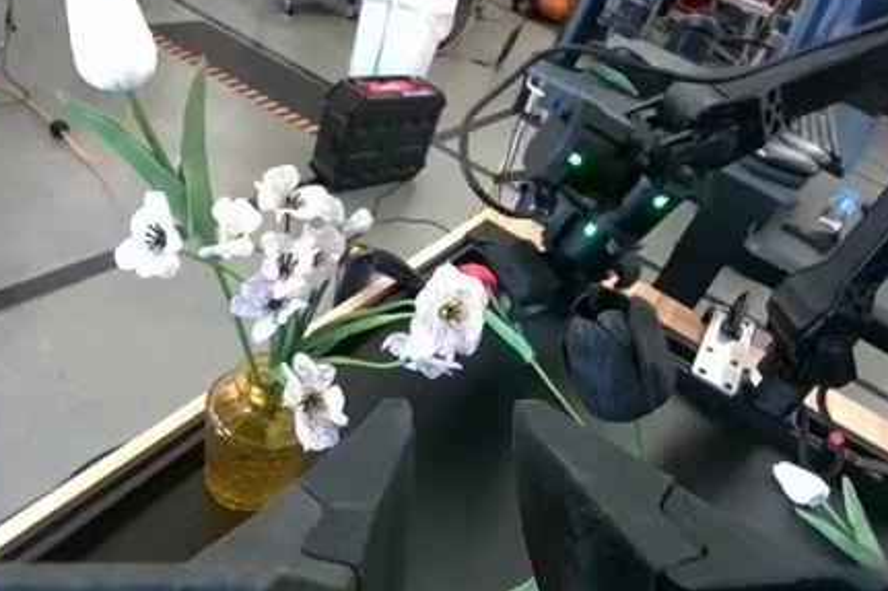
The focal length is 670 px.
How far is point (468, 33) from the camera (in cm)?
495.9
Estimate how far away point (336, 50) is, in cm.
391.0
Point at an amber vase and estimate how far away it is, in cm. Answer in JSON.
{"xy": [250, 449], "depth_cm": 41.6}
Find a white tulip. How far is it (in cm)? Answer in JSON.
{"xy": [114, 46], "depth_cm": 27.0}
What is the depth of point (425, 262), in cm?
74.7
